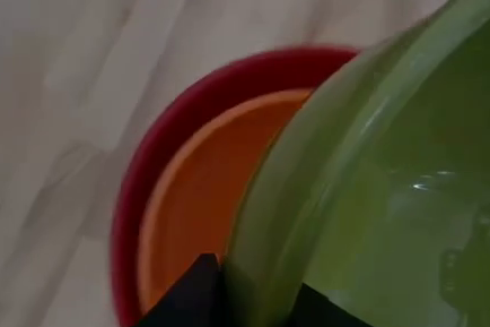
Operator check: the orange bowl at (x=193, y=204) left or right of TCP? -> Left.
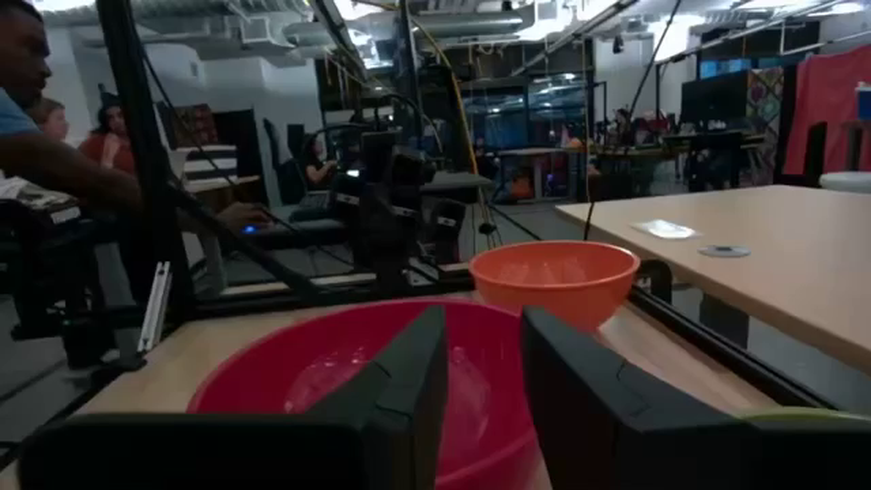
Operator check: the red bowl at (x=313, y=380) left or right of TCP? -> Left.
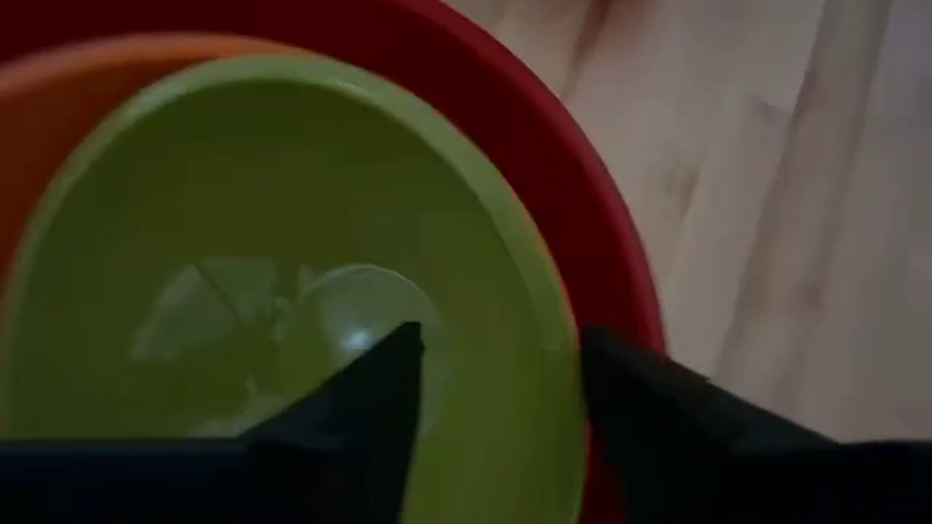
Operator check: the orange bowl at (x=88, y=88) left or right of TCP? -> Left.
